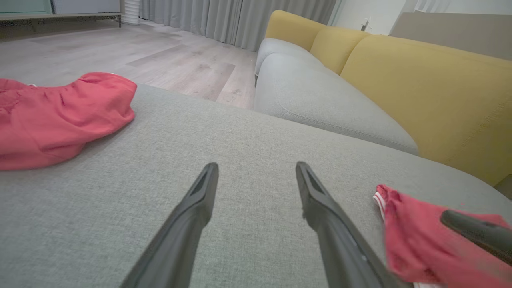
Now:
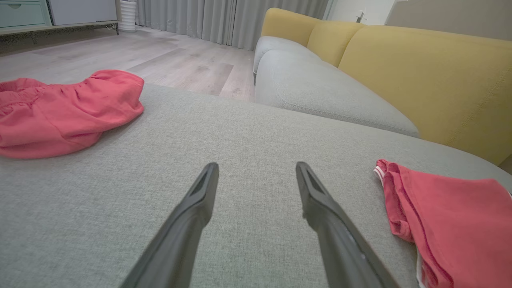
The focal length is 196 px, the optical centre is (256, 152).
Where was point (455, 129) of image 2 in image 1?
[455, 147]
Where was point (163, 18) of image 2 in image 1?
[167, 13]
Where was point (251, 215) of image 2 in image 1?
[239, 247]
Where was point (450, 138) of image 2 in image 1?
[449, 156]
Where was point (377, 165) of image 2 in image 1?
[377, 191]
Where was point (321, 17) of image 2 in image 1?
[326, 22]
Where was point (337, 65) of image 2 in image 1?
[339, 73]
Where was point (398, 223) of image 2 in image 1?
[396, 260]
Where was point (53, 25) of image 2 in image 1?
[53, 14]
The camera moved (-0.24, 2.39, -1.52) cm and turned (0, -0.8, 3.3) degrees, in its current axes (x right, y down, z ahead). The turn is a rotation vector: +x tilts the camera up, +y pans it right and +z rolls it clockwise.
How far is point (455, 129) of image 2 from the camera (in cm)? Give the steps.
In image 1: (455, 147)
Lens distortion: too large to triangulate
Depth: about 62.9 cm
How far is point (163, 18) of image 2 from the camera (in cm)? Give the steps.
In image 1: (167, 13)
Lens distortion: small
Corrected for the turn = (167, 13) rotated by (0, 0.8, -3.3) degrees = (163, 19)
Disparity in y = 19 - 18 = 1 px, too small to triangulate
Depth: about 317.4 cm
